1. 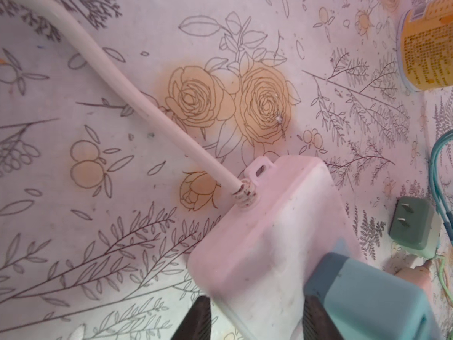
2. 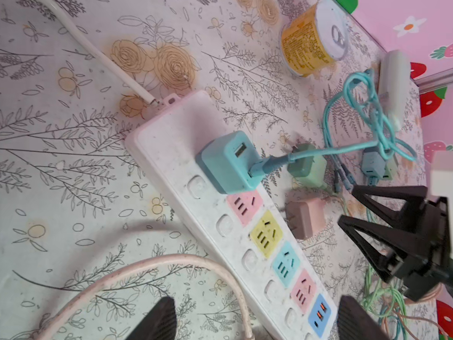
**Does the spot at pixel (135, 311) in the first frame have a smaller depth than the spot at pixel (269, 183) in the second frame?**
Yes

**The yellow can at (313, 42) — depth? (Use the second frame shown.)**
0.301 m

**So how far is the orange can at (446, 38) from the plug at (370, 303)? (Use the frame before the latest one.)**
0.205 m

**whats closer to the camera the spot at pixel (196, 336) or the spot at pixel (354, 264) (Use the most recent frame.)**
The spot at pixel (196, 336)

